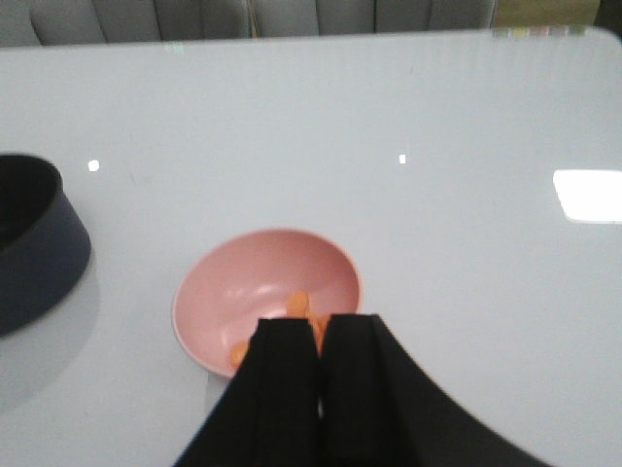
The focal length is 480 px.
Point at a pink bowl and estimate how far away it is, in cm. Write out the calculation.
Position in the image: (243, 282)
Edges: (177, 335), (343, 251)
Size in pixels = √((343 − 177)² + (335 − 251)²) = 186 px
Actual size ≈ 14.1 cm
Distance from the camera = focal length × actual size / size in pixels = 480 × 14.1 / 186 = 36.4 cm
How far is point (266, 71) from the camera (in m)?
0.729
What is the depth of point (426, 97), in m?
0.628
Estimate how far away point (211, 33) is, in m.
1.067
